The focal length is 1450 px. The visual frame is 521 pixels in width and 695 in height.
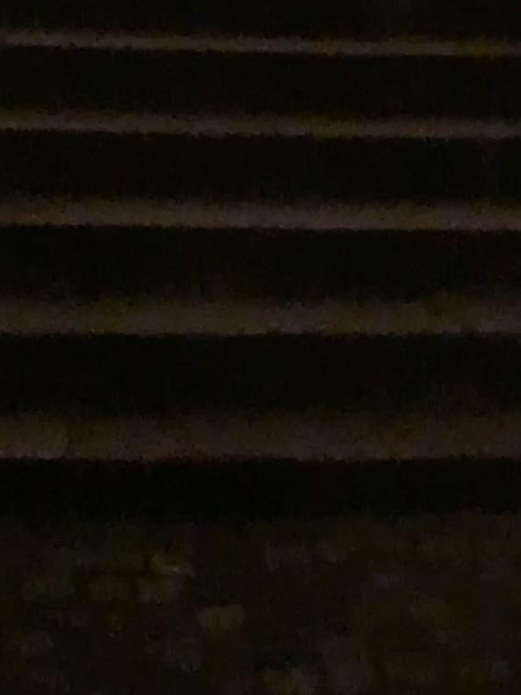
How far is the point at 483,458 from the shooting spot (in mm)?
2891

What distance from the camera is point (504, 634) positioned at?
2409 mm

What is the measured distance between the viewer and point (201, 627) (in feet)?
8.00

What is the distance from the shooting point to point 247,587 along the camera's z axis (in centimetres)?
256
